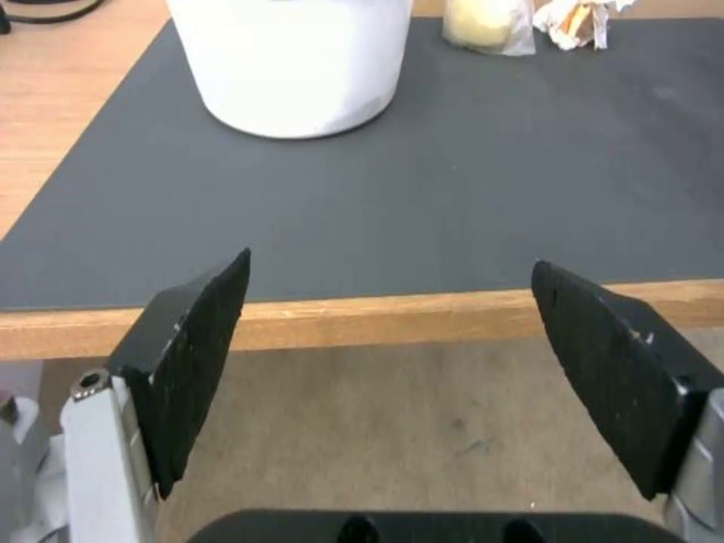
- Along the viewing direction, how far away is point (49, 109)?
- 335 mm
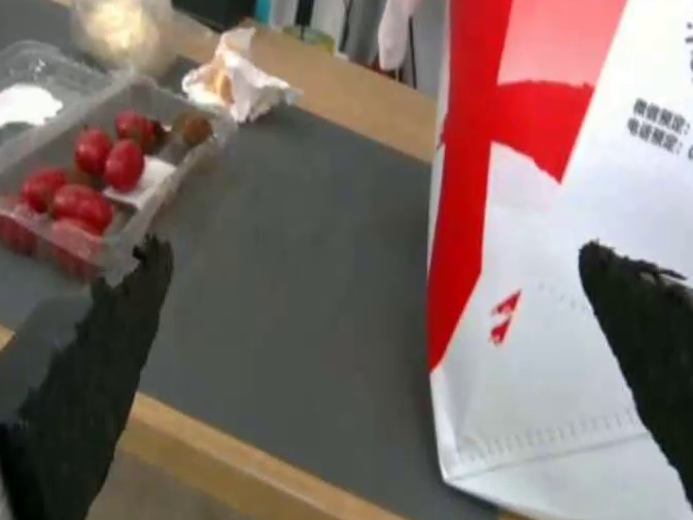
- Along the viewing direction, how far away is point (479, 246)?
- 244 mm
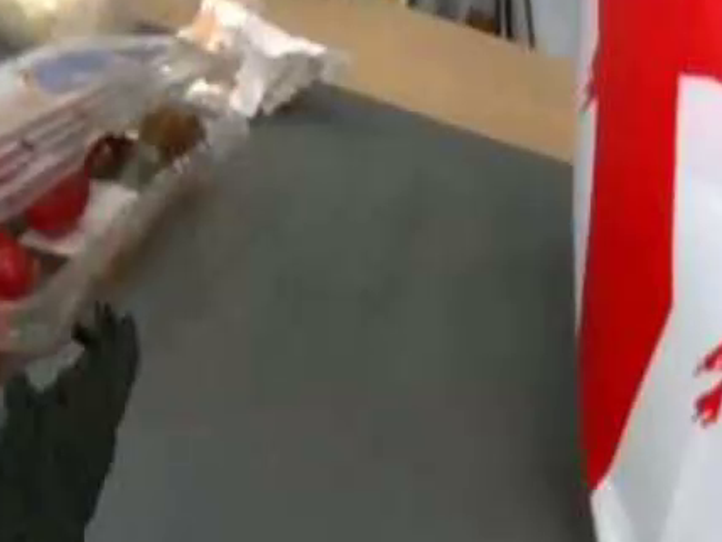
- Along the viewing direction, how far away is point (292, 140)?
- 494 mm
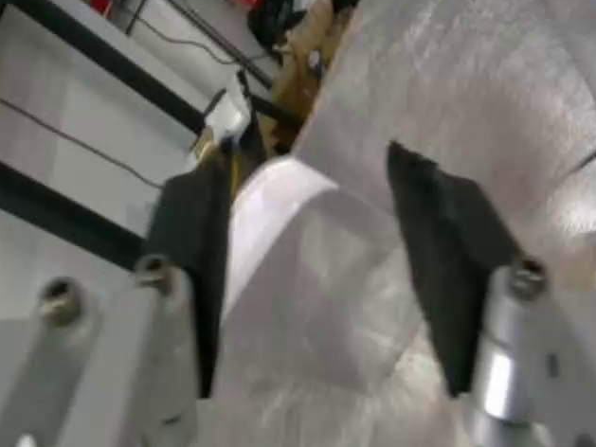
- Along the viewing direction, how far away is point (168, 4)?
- 1636 mm
